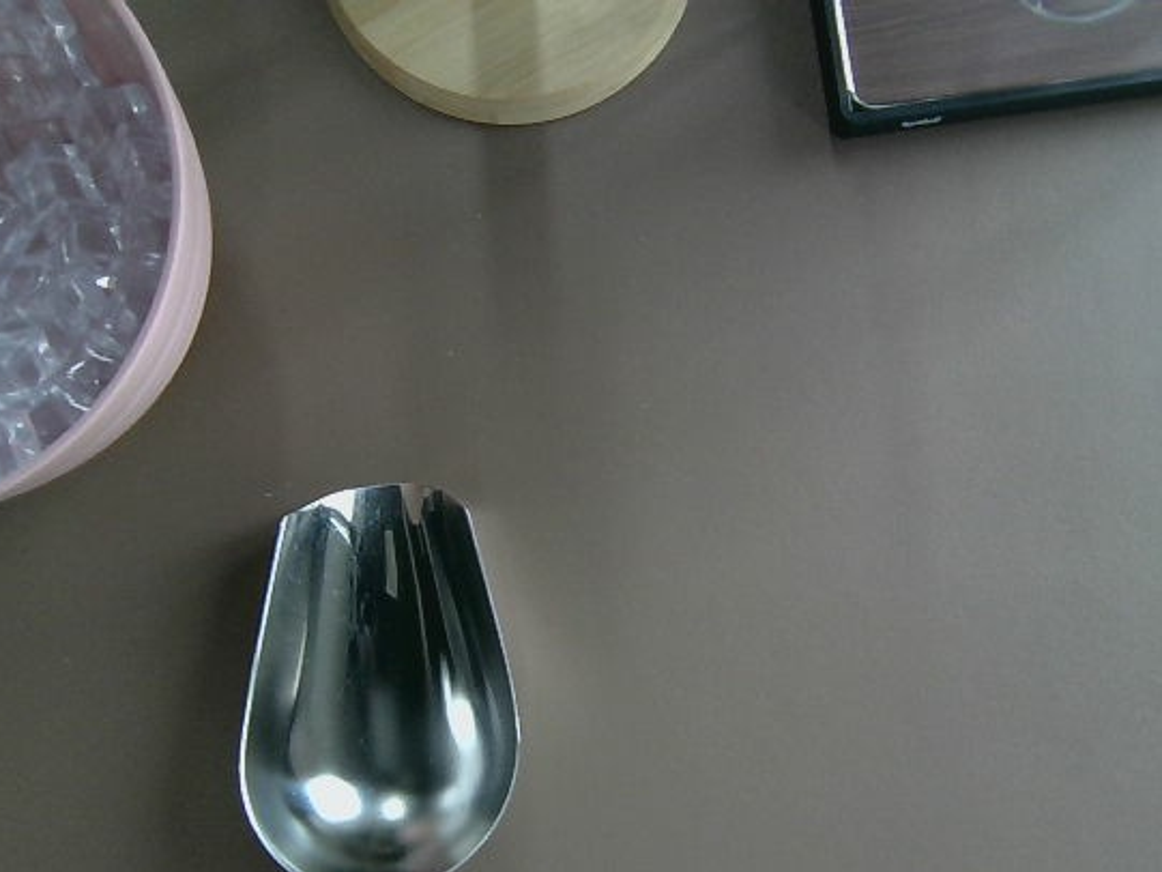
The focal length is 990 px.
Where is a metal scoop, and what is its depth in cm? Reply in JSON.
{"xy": [383, 724], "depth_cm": 36.2}
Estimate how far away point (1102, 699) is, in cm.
39.8
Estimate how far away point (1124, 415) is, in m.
0.402
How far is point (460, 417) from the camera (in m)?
0.394
